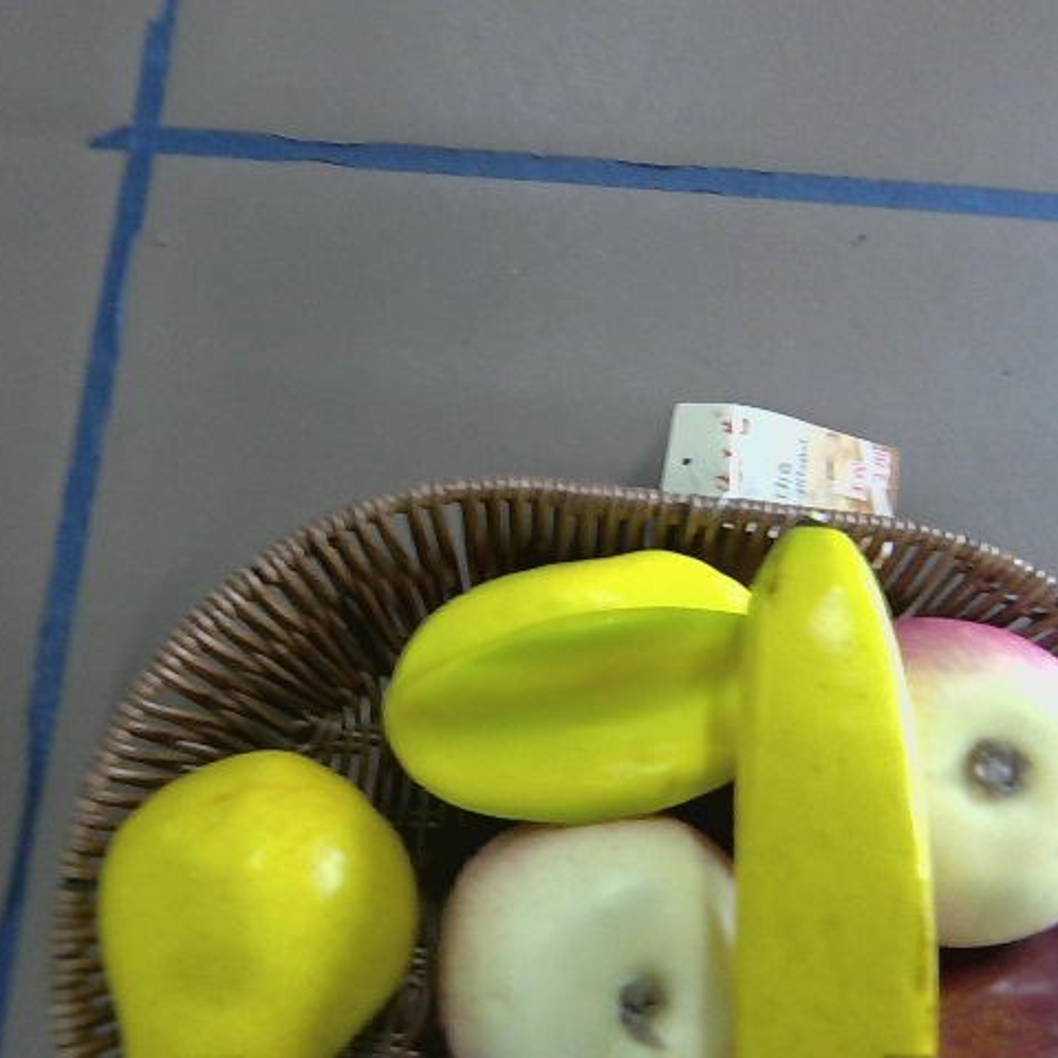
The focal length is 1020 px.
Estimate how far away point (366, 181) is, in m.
0.342
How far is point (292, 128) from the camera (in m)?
0.345
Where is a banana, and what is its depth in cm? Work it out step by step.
Position in the image: (836, 926)
Edge pixels: (737, 791), (918, 791)
Span in the image = 918 - 737 = 181 px
Real span ≈ 3.5 cm
Distance from the camera = focal length · real span / span in the image = 1020 · 3.5 / 181 = 19.7 cm
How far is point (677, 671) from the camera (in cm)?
24.5
